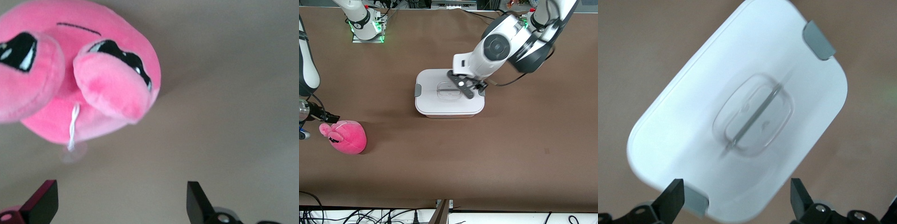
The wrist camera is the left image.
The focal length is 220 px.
Identify the one closer to the camera: the toy at (64, 79) or point (211, 19). Answer: It looks like the toy at (64, 79) is nearer.
Need depth of point (58, 97) from the camera. Answer: Estimated at 165 mm.
I'm trying to figure out if point (96, 12) or point (248, 10) is closer to the camera. Which? Answer: Looks like point (96, 12).
From the camera's point of view, which is nearer: point (222, 123) or point (154, 7)? Answer: It's point (154, 7).
Need depth of point (254, 150) from the camera. Answer: It's about 389 mm away.
